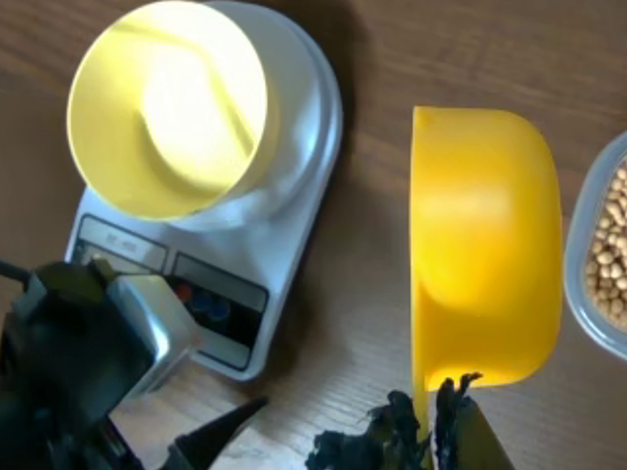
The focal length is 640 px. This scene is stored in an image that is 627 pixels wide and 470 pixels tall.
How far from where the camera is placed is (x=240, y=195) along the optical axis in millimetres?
364

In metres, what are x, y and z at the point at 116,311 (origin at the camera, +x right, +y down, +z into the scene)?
(-0.080, 0.032, 0.282)

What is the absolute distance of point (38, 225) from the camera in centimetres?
48.0

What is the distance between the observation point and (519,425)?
36.0 centimetres

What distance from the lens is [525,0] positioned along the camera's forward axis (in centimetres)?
37.1

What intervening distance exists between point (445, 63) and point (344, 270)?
0.468ft

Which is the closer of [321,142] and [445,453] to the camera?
[445,453]

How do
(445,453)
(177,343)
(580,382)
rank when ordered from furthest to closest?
1. (580,382)
2. (177,343)
3. (445,453)

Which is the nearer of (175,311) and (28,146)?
(175,311)

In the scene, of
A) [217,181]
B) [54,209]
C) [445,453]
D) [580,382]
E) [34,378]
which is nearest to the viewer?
[445,453]

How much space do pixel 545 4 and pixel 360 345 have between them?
0.775 feet

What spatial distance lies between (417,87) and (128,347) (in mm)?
227

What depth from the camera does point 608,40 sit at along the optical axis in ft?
1.159

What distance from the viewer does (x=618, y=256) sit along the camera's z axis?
0.300 meters

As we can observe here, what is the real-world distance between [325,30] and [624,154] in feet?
0.693

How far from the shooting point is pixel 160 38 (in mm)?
374

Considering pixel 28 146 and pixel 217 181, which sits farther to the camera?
pixel 28 146

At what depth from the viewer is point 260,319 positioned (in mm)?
397

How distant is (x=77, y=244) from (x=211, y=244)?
98 millimetres

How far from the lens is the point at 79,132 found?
37.4 centimetres

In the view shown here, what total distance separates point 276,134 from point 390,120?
3.17 inches

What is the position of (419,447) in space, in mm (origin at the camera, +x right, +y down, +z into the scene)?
(14, 27, 81)

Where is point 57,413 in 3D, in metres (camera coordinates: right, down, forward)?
(-0.111, 0.079, 0.303)
